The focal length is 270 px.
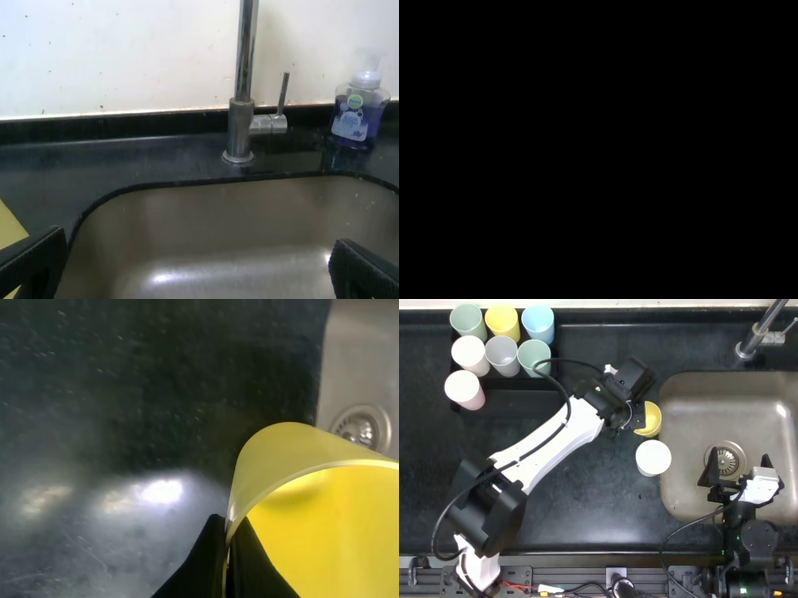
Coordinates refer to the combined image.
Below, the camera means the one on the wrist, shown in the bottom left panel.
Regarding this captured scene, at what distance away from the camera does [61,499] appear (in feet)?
0.473

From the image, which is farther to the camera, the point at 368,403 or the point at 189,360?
the point at 368,403

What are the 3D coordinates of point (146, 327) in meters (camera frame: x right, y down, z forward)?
(-0.026, -0.061, 0.136)

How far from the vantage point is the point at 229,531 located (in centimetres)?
7.9

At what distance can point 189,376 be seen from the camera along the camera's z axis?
14.6 centimetres

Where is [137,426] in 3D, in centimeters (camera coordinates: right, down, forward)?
(-3.3, -1.2, 14.5)

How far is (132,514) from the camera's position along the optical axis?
0.154 metres

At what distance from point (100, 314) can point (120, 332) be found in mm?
12

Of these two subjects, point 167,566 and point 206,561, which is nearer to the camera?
point 206,561

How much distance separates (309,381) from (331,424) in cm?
3.2

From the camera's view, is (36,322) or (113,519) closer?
(36,322)

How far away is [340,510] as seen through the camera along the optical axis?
139 mm

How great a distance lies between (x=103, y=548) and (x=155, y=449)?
0.064 meters

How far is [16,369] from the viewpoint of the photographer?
0.128m

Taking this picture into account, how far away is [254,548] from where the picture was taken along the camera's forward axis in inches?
2.94

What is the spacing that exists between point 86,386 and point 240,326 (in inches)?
3.44

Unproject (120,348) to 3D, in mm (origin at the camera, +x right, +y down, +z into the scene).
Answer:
(-39, -50, 136)

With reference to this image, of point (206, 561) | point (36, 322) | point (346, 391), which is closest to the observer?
point (206, 561)

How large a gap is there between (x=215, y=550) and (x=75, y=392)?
0.345 ft

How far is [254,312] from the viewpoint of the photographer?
147mm

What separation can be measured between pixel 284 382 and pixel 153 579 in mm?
143

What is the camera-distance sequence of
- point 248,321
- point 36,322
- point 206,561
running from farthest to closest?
1. point 248,321
2. point 36,322
3. point 206,561

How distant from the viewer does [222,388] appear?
0.151m
